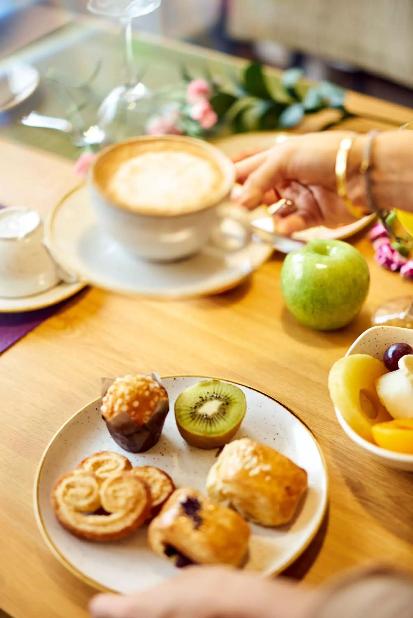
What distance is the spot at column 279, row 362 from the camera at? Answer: About 835 mm
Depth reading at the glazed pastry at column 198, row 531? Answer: About 641 mm
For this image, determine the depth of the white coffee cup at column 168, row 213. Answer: About 583 mm
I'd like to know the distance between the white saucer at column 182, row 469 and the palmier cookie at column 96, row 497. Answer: About 79 mm
